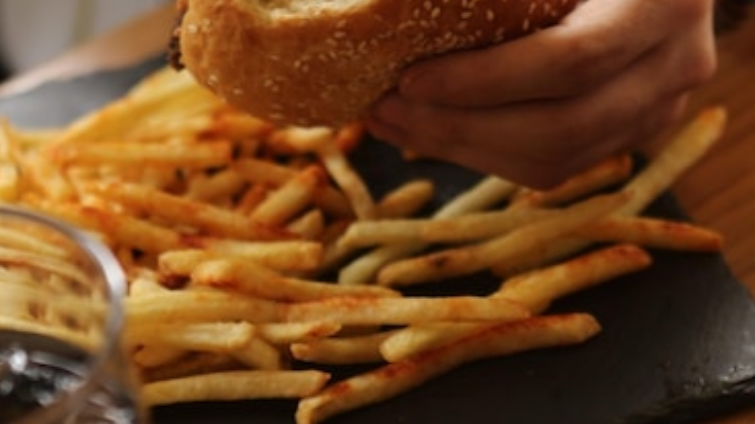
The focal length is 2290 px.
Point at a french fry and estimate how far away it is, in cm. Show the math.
Pixel: (441, 363)
Opposite edges: (297, 410), (593, 318)
Apparent span = sqrt((593 - 297)^2 + (410 - 318)^2) = 310 px
Actual span: about 7.9 cm
Distance from the camera = focal length * actual span / apparent span = 2290 * 7.9 / 310 = 58.4 cm
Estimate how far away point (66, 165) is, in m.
0.643
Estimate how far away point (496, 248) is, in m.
0.607
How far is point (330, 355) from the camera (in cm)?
58.3
